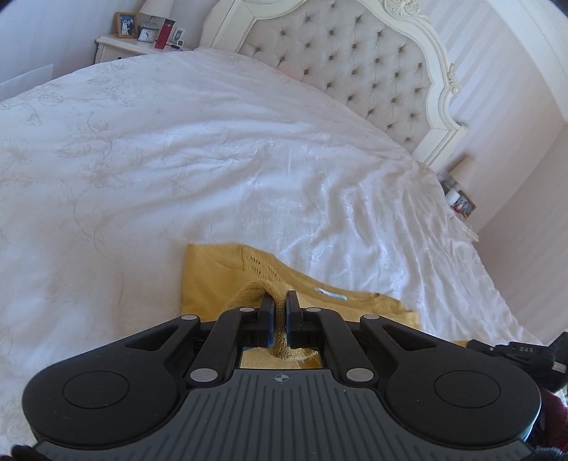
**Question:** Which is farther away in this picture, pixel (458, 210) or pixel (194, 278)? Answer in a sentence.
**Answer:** Pixel (458, 210) is farther.

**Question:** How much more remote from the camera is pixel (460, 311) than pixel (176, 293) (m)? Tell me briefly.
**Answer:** Roughly 0.309 m.

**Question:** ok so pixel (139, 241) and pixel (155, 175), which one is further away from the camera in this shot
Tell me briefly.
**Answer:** Farther: pixel (155, 175)

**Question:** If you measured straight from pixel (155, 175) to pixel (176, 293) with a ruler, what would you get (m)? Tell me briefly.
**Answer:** Straight line: 0.199 m.

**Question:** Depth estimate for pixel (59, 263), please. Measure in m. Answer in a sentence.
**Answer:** It's about 0.211 m away.

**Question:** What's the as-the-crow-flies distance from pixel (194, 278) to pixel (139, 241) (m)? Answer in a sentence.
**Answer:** I get 0.083 m.

